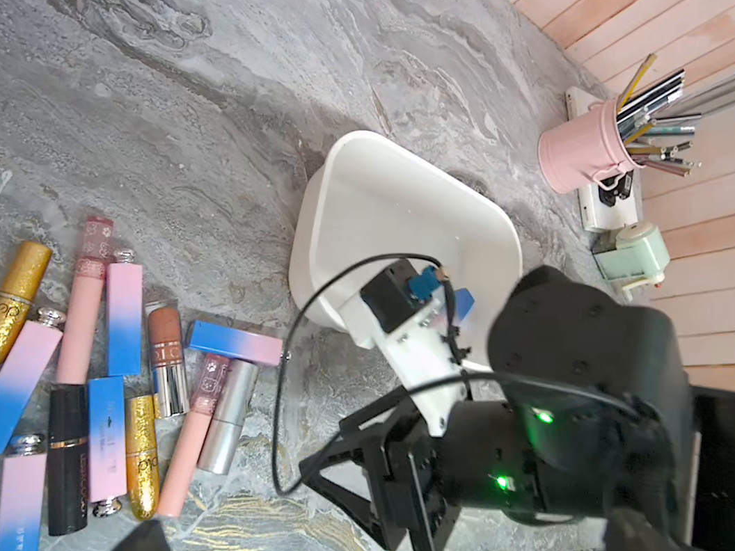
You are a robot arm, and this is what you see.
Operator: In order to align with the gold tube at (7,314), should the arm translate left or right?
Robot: left
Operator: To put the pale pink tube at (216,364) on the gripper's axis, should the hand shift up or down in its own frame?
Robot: down
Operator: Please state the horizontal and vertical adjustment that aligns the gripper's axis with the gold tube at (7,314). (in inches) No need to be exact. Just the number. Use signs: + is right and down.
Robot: (-9, 2)
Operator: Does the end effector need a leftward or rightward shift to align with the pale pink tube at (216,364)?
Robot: left
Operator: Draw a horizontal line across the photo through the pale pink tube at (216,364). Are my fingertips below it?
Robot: yes
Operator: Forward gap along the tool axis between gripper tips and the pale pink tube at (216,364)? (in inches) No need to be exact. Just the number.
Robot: 8
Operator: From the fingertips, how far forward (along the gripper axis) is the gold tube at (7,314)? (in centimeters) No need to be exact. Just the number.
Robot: 17
